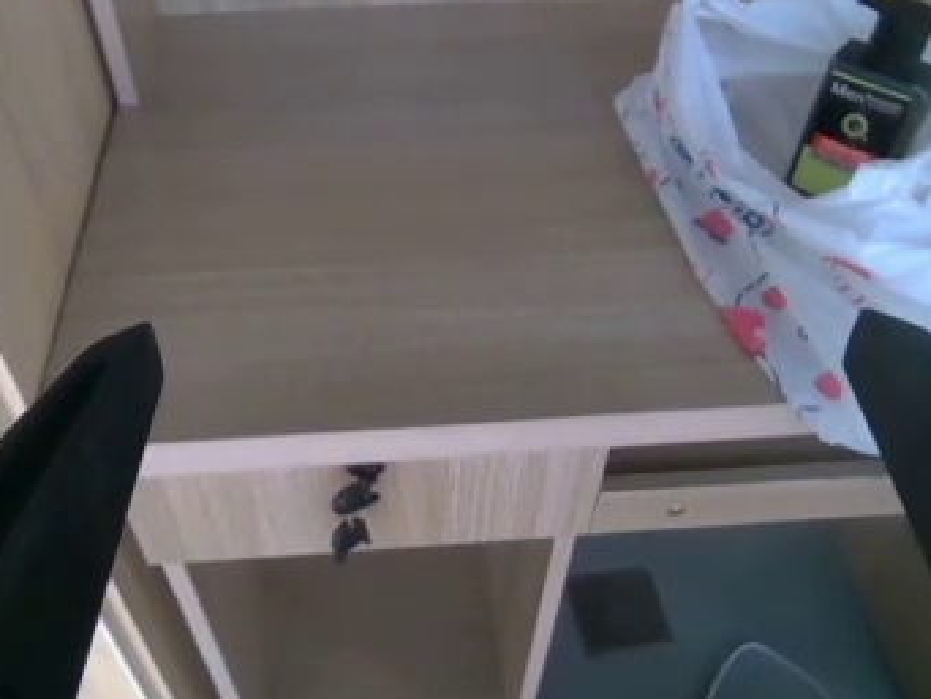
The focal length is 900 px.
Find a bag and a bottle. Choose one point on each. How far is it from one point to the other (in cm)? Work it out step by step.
Bag: at (926, 243), depth: about 41.1 cm
Bottle: at (880, 82), depth: about 53.3 cm
Gap across the image: about 12.4 cm
Depth gap = 53.3 - 41.1 = 12.2 cm
Straight-line distance = sqrt(gap across the image^2 + depth gap^2) = sqrt(12.4^2 + 12.2^2) = 17.4 cm
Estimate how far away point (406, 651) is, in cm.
101.1
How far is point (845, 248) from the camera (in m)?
0.424
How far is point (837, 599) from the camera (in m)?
1.161
